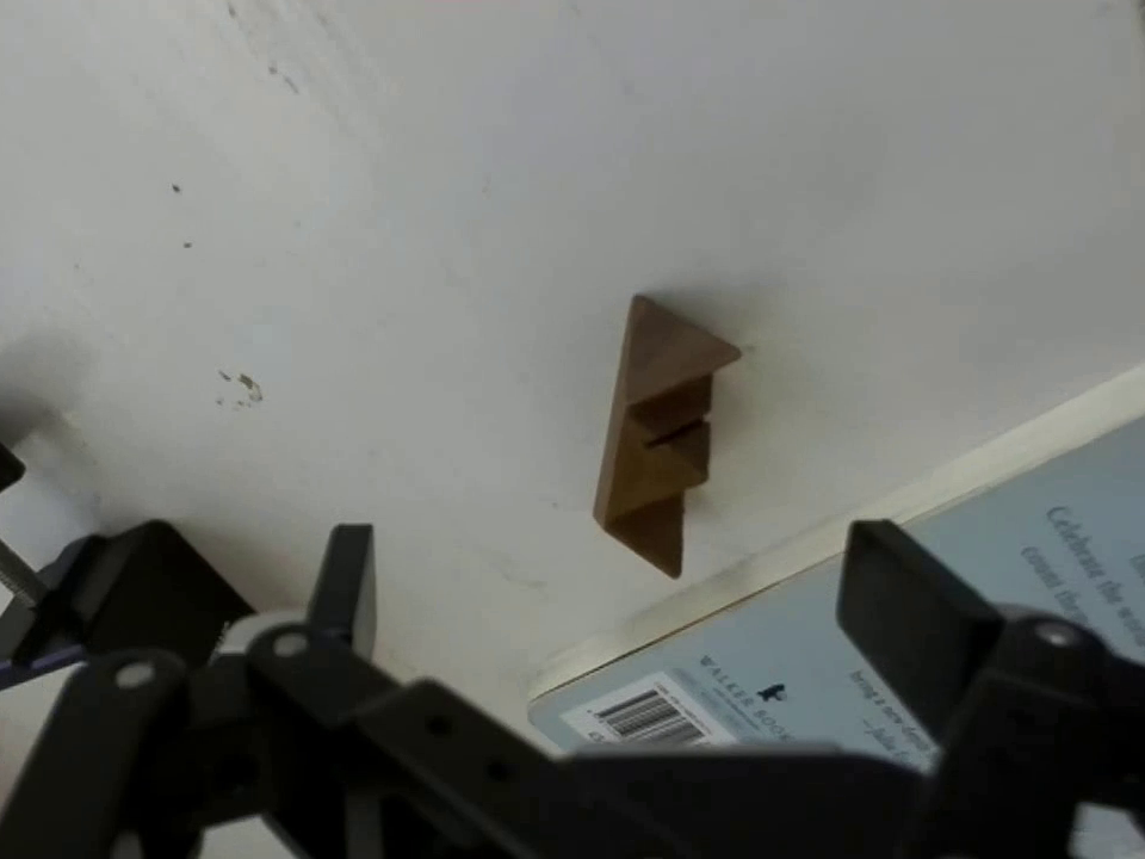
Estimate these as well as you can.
<question>Work out how long the brown block at (644, 464) is.</question>
<answer>Around 52 millimeters</answer>
<question>10 millimeters of clearance, enough for the brown block at (644, 464)?</question>
<answer>No</answer>
<question>Between the brown block at (644, 464) and the book at (1100, 574), how far is it?</question>
<answer>Around 124 millimeters</answer>
